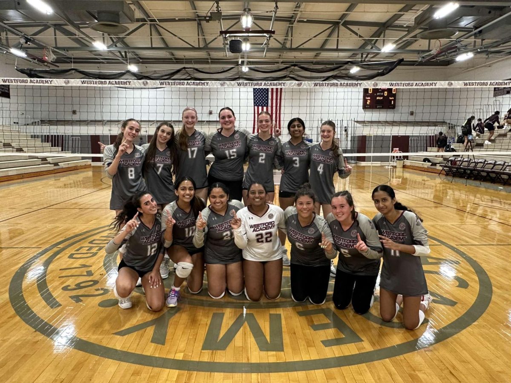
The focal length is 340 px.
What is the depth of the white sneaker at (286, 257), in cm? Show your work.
Edges: (284, 245), (285, 266)
Actual size parallel to the image plane ≈ 23.4 cm
Size in the image = √((285 - 284)² + (266 - 245)²) = 21 px
Depth = focal length × actual size / size in the image = 340 × 23.4 / 21 = 378.9 cm
